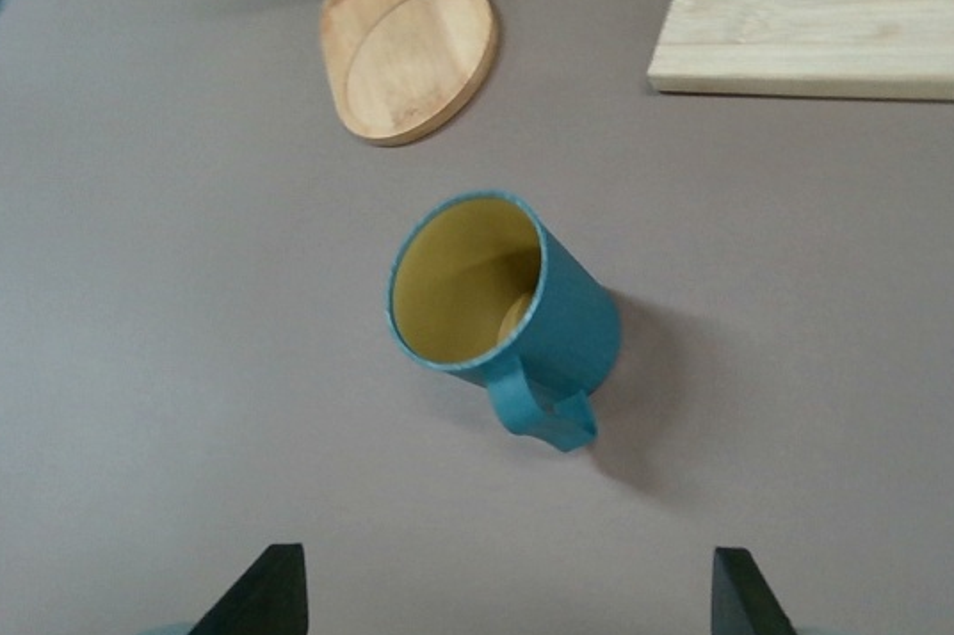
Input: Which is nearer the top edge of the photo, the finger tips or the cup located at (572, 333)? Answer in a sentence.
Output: The cup located at (572, 333) is closer to the top edge than the finger tips.
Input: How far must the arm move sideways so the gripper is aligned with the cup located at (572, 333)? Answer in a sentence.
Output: Lining my fingers up with the cup located at (572, 333) takes a sideways move of 0.019 m to the right.
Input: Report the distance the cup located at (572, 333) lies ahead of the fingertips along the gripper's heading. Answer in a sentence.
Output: Measured along the approach axis, the fingertips are short of the cup located at (572, 333) by 0.150 m.
